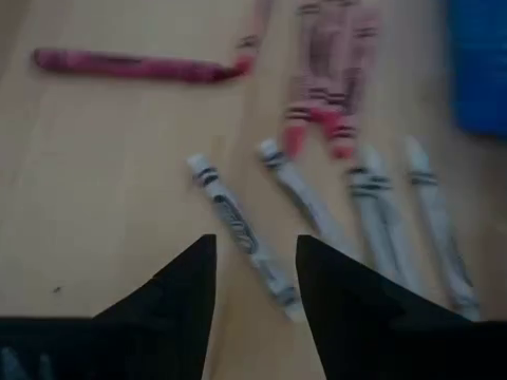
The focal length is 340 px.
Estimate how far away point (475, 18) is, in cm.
17.4
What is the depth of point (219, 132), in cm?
16.0
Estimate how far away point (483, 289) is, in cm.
16.1
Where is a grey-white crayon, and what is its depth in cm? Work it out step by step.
Pixel: (255, 247)
Endpoints: (193, 155), (302, 319)
Span in pixels = √((302 - 193)² + (319 - 155)²) = 197 px
Actual span ≈ 8.6 cm
Distance = focal length · actual span / span in pixels = 340 · 8.6 / 197 = 14.8 cm
